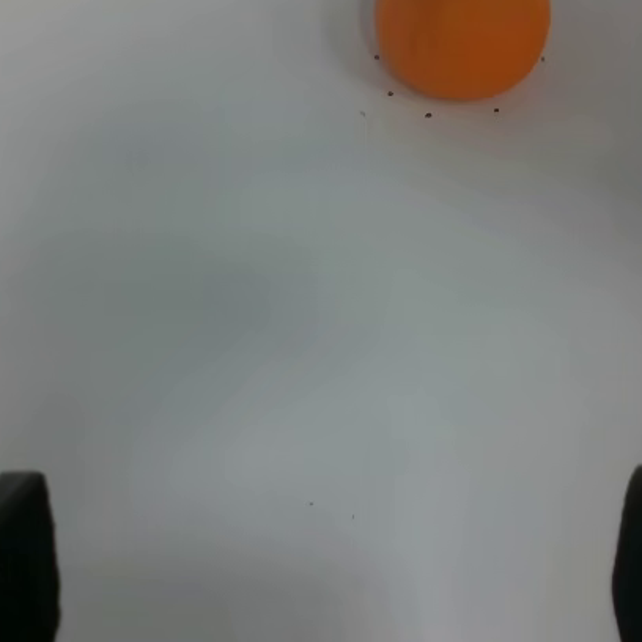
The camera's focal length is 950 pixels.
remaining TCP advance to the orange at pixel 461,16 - 33.9 centimetres
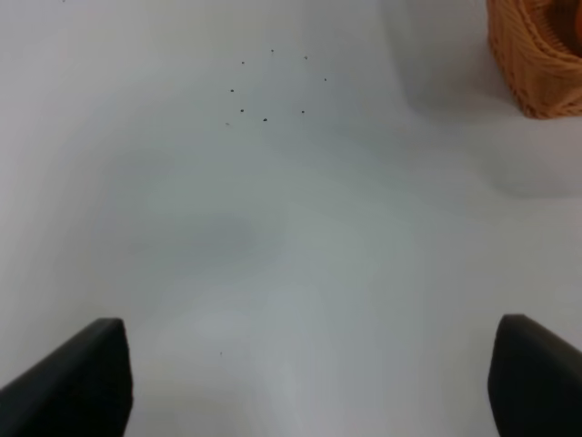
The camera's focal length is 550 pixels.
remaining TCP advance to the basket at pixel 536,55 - 28.4 centimetres
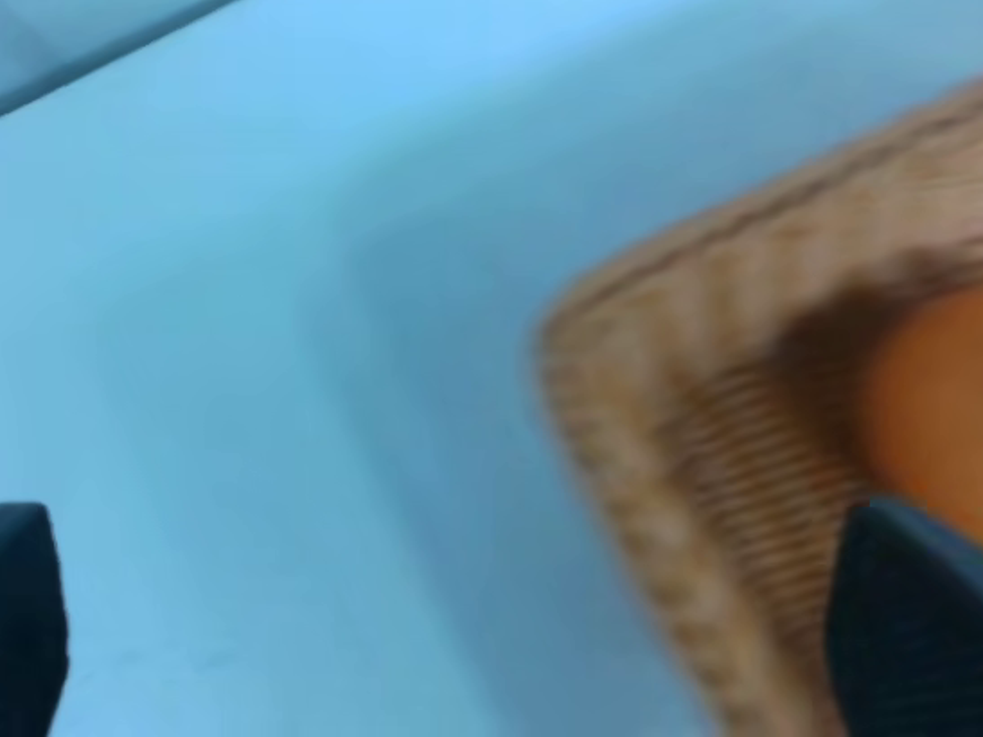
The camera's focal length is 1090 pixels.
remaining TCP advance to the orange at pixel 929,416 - 18.7 centimetres
